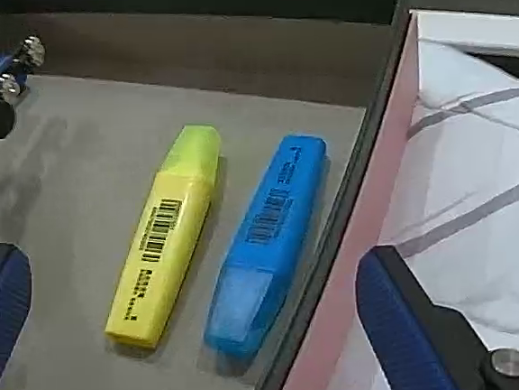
<question>Could you tell me whether the yellow highlighter would fit into a gap 1.1 centimetres wide?</question>
<answer>No.</answer>
<question>What is the depth value of the yellow highlighter?</question>
<answer>About 22.3 centimetres.</answer>
